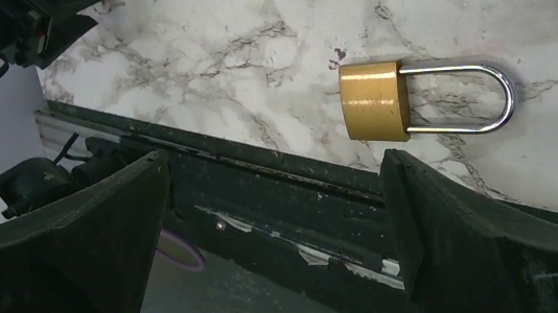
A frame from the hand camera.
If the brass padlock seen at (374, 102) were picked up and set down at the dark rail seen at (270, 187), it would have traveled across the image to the left.
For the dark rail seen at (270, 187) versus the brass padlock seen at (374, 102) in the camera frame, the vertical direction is down.
